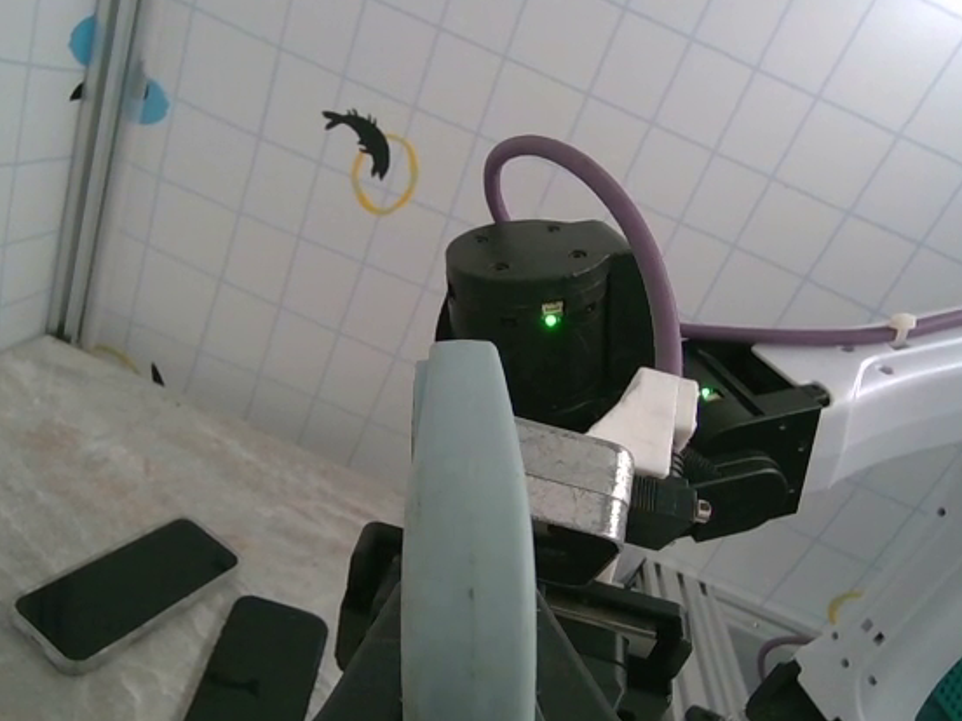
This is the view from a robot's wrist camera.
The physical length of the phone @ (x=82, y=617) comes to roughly 14 centimeters.
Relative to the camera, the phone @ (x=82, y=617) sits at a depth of 45 centimeters.
